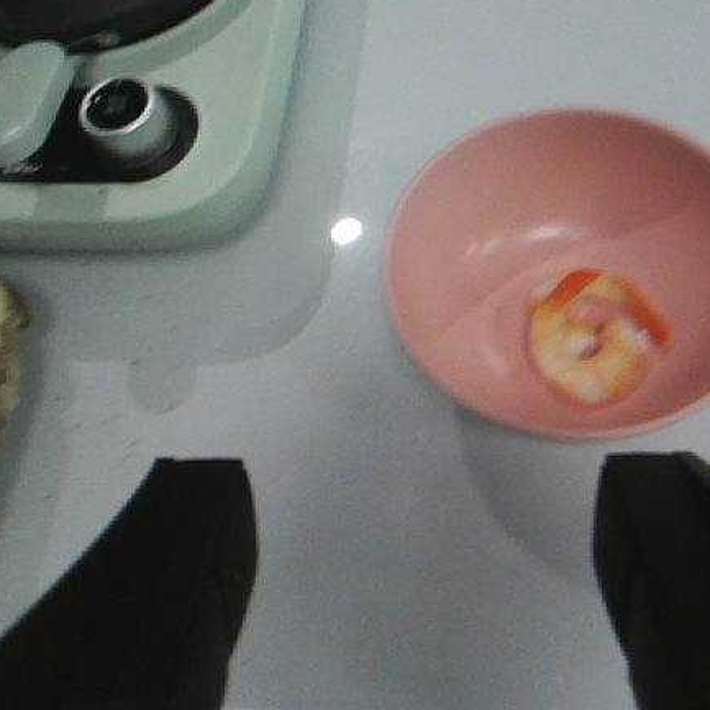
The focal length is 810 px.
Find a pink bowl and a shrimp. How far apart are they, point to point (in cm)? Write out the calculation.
Pink bowl: at (540, 194), depth ~ 32.9 cm
Shrimp: at (596, 332), depth ~ 31.4 cm
Offset in the image plane ~ 5.9 cm
Depth offset = 32.9 - 31.4 = 1.5 cm
Straight-line distance = sqrt(offset in the image plane**2 + depth offset**2) = sqrt(5.9**2 + 1.5**2) = 6.1 cm
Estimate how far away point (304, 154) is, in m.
0.394
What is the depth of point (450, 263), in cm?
32.3
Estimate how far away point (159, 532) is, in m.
0.094
